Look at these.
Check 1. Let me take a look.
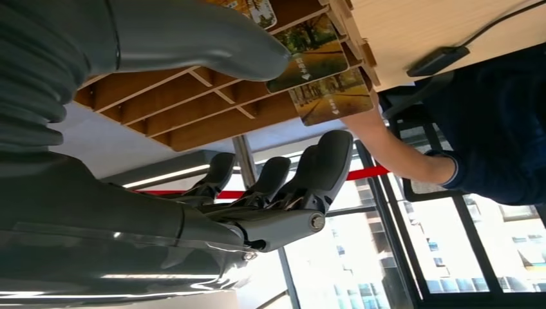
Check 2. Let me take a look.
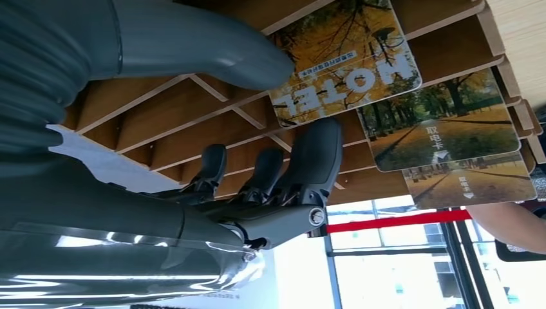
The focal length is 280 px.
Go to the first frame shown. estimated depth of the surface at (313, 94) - 4.6 inches.
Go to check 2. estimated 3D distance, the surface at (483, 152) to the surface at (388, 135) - 0.8 inches.
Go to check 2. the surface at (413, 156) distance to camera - 2.8 inches.
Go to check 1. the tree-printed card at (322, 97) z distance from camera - 4.5 inches.
